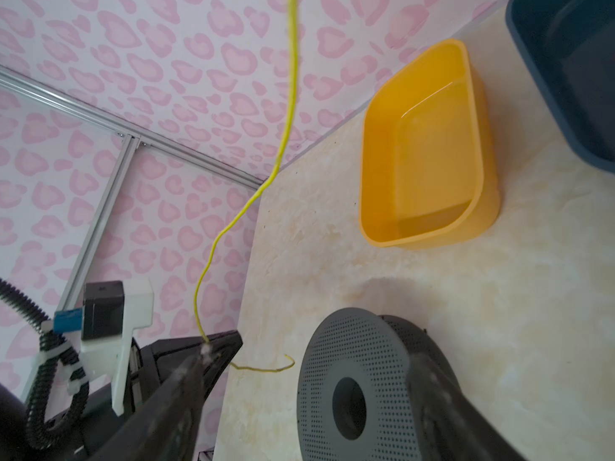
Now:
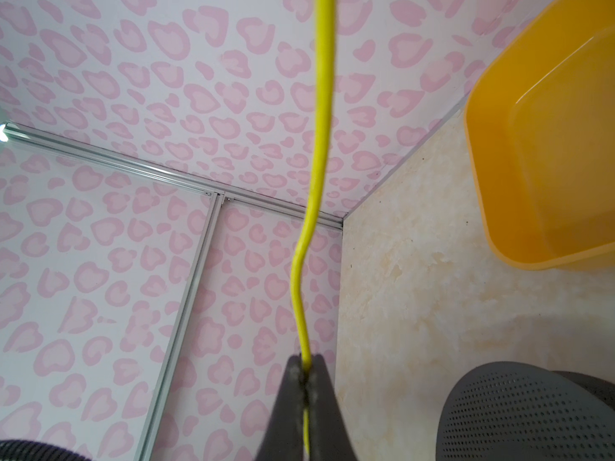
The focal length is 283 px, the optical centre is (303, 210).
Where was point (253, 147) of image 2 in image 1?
[177, 96]
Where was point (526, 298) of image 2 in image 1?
[379, 265]
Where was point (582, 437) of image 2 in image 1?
[379, 352]
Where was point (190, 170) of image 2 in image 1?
[99, 105]
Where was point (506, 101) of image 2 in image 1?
[396, 112]
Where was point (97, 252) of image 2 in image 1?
out of view
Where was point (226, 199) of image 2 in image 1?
[142, 144]
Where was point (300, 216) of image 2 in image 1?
[221, 173]
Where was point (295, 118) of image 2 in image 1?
[223, 77]
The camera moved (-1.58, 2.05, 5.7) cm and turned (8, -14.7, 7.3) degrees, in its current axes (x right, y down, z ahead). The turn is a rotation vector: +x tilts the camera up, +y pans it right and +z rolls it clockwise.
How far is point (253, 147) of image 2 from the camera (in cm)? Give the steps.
In image 1: (177, 96)
Lens distortion: small, but non-square pixels can throw off triangulation
Depth ≈ 70.7 cm
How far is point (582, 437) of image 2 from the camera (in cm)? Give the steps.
In image 1: (379, 352)
Lens distortion: small, but non-square pixels can throw off triangulation
Depth ≈ 18.7 cm
